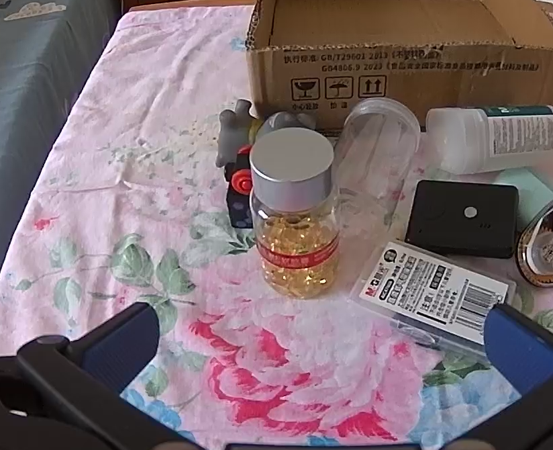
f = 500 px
Query: Please report the distance between the lens and the flat black plastic case near (462,219).
(a) 12 inches
(b) 5 inches
(c) 8 inches
(d) 18 inches
Result: (a) 12 inches
Query: If you measured from the camera, would the green label near (496,138) or the pink floral cloth near (167,88) be closer?
(a) the green label
(b) the pink floral cloth
Result: (a) the green label
Query: Depth check: which is nearer the camera, the spot at pixel (344,20) or the printed label near (432,285)?
(a) the spot at pixel (344,20)
(b) the printed label near (432,285)
Result: (b) the printed label near (432,285)
Query: What's the distance to the spot at pixel (203,152) from the camera position?
(a) 15 inches
(b) 22 inches
(c) 10 inches
Result: (a) 15 inches
Query: Can you estimate how far the printed label near (432,285) is from the open brown cardboard box near (409,61)?
(a) 6 inches
(b) 11 inches
Result: (a) 6 inches
Query: distance from camera to the pale green block near (529,182)?
(a) 12 inches
(b) 7 inches
(c) 20 inches
(d) 34 inches
Result: (a) 12 inches
Query: How much distance separates the camera from the silver lid near (292,164)?
(a) 9 inches
(b) 5 inches
Result: (a) 9 inches
Query: How much farther from the camera is the spot at pixel (21,273) than the spot at pixel (148,448)?
(a) 10 inches
(b) 18 inches
Result: (a) 10 inches
